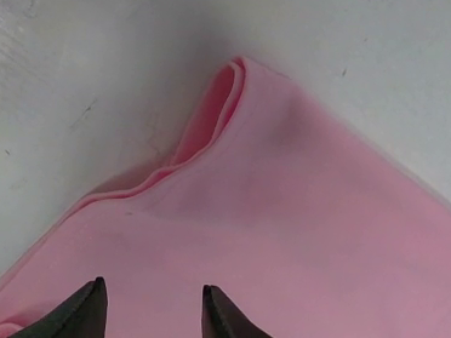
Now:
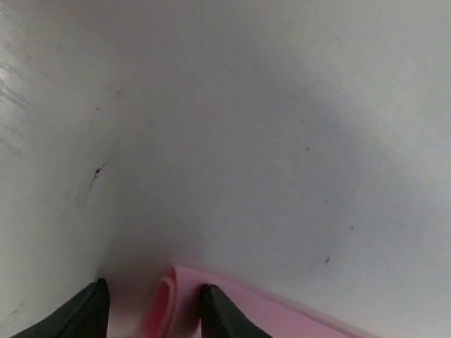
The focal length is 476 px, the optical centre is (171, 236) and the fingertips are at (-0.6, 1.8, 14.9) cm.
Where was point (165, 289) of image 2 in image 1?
[230, 73]
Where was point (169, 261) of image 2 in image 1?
[237, 49]
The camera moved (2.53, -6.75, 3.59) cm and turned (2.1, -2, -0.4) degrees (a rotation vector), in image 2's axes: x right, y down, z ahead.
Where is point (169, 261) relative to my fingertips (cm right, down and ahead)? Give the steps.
In image 1: (237, 49)
Lens distortion: small
Corrected for the turn = (237, 49) rotated by (-2.1, 2, 0.4) degrees = (254, 68)
Parallax in y = 68 - 261 = -193 px
Pixels from centre = 68 - 236 = -168 px
Depth = (focal length × move down - pixels from centre × move ahead) / parallax = (476 × (-6.75) - (-168) × 3.59) / (-193) = (-3213 - (-603.12)) / (-193) = -2609.88 / (-193) = 13.5 cm
Right of the camera = (x - centre x) × depth / focal length = (169 - 171) × 13.5 / 476 = -0.1 cm
Down from the camera = (y - centre y) × depth / focal length = (261 - 236) × 13.5 / 476 = 0.7 cm
Offset = (right, down, depth) - fingertips = (-0.1, 0.7, 13.5) - (-0.6, 1.8, 14.9) = (0.5, -1.1, -1.4) cm
Would the fingertips close on that exact spot? maybe
